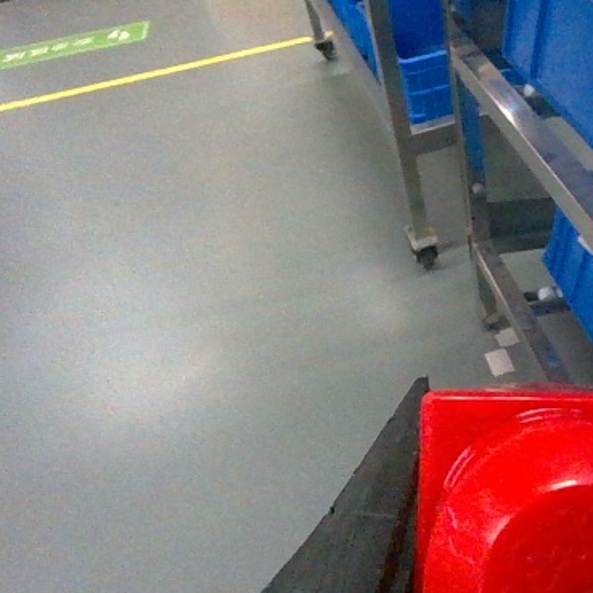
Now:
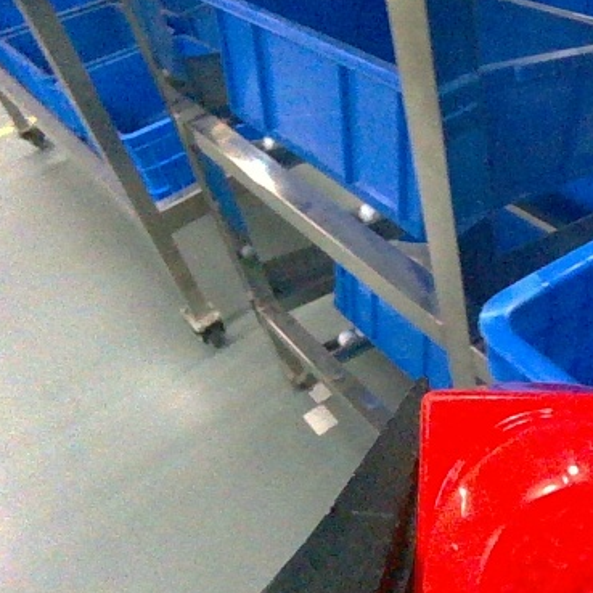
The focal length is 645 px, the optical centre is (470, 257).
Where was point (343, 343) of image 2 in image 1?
[541, 297]
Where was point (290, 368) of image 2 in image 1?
[484, 307]
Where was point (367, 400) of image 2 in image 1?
[550, 358]
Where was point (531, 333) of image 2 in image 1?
out of view
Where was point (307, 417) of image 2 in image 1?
[488, 356]
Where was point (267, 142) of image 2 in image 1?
[528, 89]
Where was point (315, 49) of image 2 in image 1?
out of view
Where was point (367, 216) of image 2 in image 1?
out of view
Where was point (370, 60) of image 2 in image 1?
out of view
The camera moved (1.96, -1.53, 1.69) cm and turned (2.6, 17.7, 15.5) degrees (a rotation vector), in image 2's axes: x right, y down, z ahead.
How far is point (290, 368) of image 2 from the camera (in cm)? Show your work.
Match in image 1: (484, 307)
Lens distortion: small
With the camera's turn undone = (484, 307) rotated by (-2.6, -17.7, -15.5) degrees = (299, 361)
Disparity in x = 299 - 290 = 9 px, too small to triangulate
Depth by eye ≈ 136.2 cm
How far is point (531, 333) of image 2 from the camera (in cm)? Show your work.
Match in image 1: out of view, so can't triangulate
Depth by eye ≈ 34.0 cm
